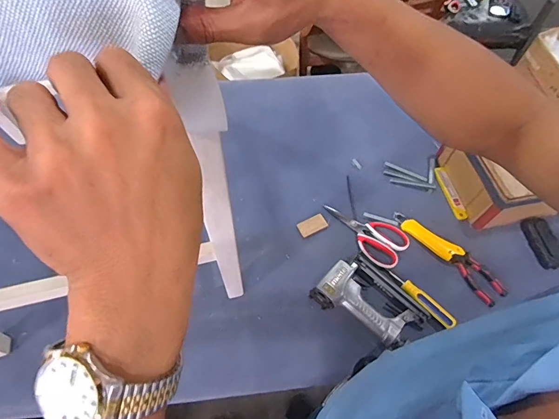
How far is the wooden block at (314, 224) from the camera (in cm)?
80.0
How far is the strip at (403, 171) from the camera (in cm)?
86.8
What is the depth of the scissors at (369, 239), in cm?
79.7
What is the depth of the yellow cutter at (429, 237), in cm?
78.5
